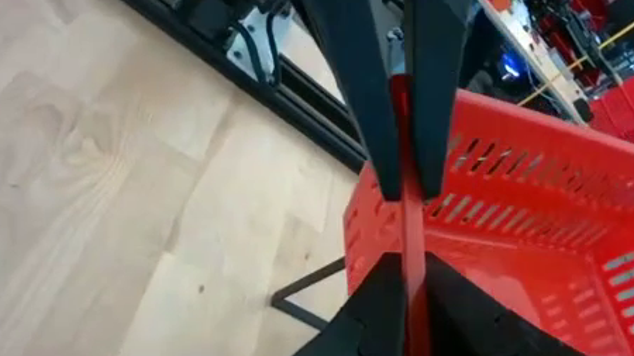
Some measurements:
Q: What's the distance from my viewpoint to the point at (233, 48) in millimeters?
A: 478 millimeters.
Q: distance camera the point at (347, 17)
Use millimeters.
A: 97 millimeters.
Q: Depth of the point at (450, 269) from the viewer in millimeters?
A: 90 millimeters.
